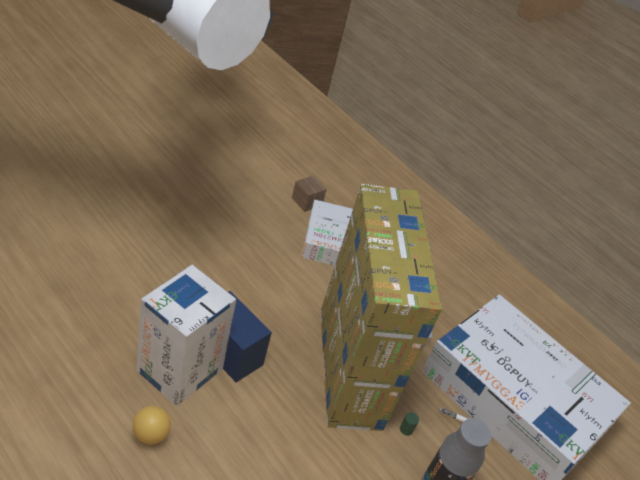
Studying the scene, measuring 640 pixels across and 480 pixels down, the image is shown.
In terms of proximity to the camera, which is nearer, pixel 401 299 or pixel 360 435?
pixel 401 299

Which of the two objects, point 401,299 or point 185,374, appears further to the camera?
point 185,374

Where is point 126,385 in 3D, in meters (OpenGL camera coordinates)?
(-0.205, -0.154, -0.834)

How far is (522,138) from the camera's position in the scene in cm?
274.8

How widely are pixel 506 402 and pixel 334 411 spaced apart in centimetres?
18.6

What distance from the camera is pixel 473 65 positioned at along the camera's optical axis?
3.03m

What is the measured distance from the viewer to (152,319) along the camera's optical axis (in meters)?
0.77

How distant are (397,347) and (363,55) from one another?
2.31m

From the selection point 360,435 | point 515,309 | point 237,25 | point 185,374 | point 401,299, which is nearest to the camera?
point 237,25

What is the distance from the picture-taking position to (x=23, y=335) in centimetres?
85.2

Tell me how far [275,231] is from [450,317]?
254mm

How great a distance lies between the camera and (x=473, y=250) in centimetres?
109.5

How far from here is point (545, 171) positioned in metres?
2.64

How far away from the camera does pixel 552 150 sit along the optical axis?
273.3cm

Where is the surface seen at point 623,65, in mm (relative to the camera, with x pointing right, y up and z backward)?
(1267, 728, -3284)

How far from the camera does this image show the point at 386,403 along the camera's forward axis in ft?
2.69

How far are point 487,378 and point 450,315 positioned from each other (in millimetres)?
150
